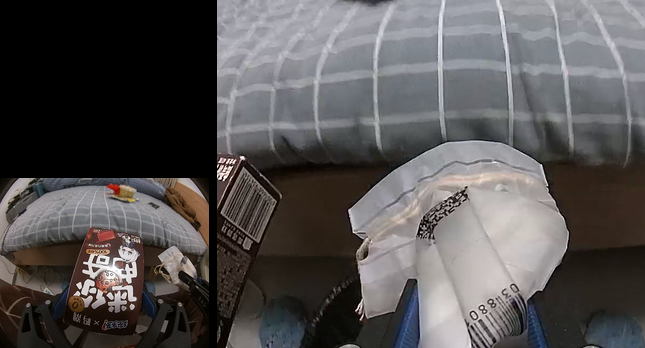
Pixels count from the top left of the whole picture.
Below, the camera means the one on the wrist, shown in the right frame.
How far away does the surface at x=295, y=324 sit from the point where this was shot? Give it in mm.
611 millimetres
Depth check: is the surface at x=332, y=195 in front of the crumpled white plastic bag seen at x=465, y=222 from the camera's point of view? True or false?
false
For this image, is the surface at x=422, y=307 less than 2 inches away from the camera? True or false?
false
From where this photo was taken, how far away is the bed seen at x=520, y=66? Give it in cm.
23.7 centimetres
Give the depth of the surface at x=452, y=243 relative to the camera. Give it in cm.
12.2 centimetres
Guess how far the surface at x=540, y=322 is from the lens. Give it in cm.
8.6 centimetres
